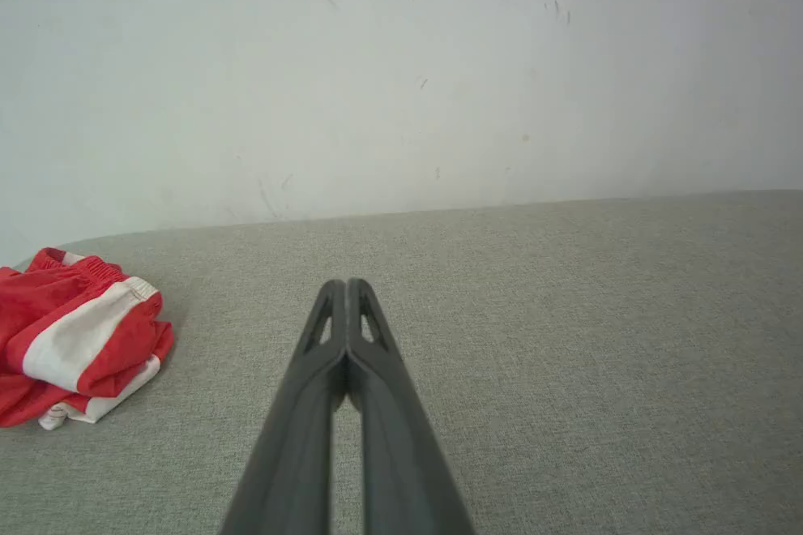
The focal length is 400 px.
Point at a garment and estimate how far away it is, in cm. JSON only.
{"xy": [18, 345], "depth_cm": 23.7}
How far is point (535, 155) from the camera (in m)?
0.59
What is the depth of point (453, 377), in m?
0.26
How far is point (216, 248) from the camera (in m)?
0.43
